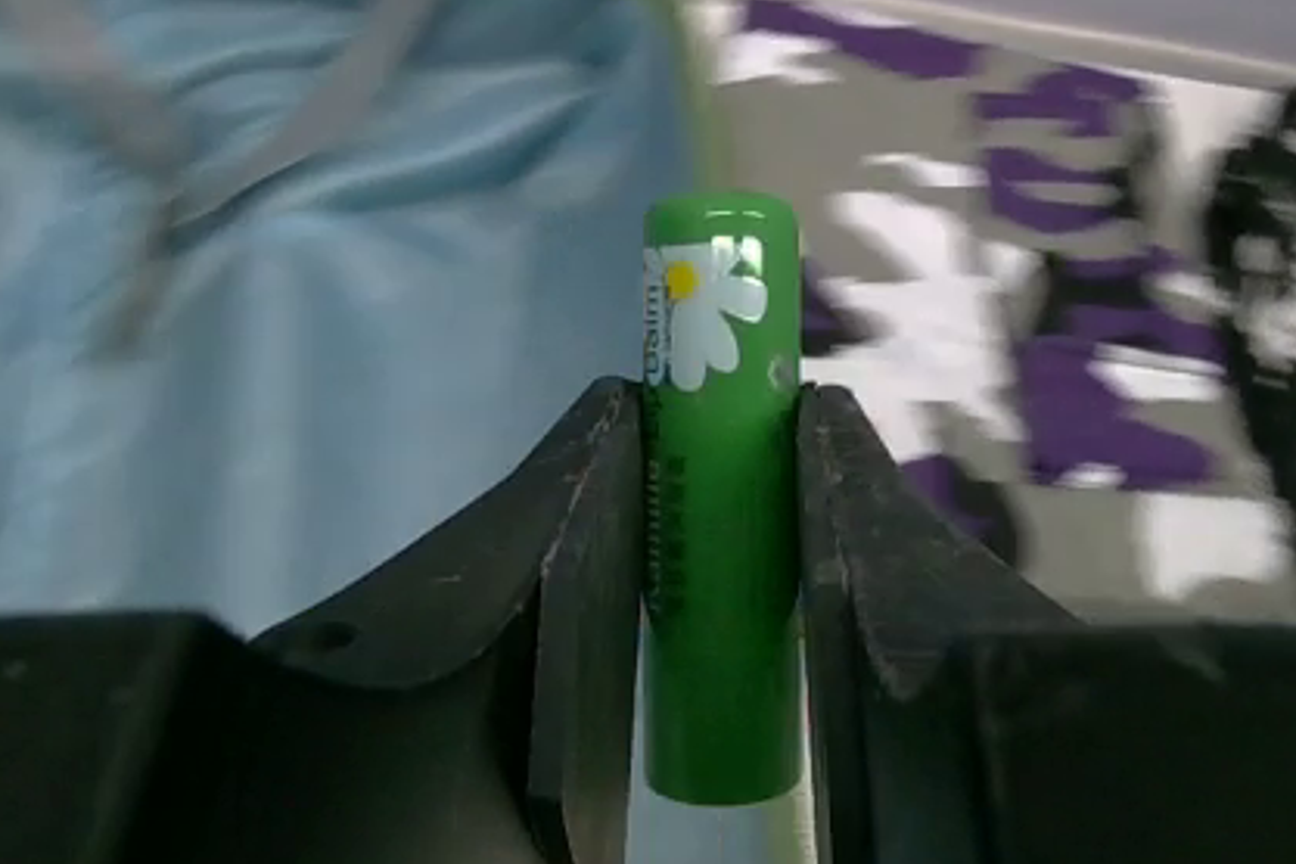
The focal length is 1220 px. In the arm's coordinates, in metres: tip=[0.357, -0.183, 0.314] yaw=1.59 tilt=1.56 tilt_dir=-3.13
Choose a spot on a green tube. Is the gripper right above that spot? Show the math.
Green tube: at (719, 511)
Spot straight below the gripper: (728, 410)
Gap right in the image ≈ -0.003 m
Gap up in the image ≈ -0.017 m
Image right, in the arm's axes = (cos(yaw), sin(yaw)) = (cos(1.59), sin(1.59)) = (-0.019, 1.000)
Image up, in the arm's axes = (-sin(yaw), cos(yaw)) = (-1.000, -0.019)
Move = gap right × image right + gap up × image up = -0.003 × (-0.019, 1.000) + (-0.017) × (-1.000, -0.019) = (0.017, -0.003) m
Target = tip + move = (0.357, -0.183) + (0.017, -0.003) = (0.374, -0.186) m
Length of the move = √(0.017² + (-0.003)²) = 0.017 m
Lined up (within 0.02 m)? 0.017 < 0.02, so yes
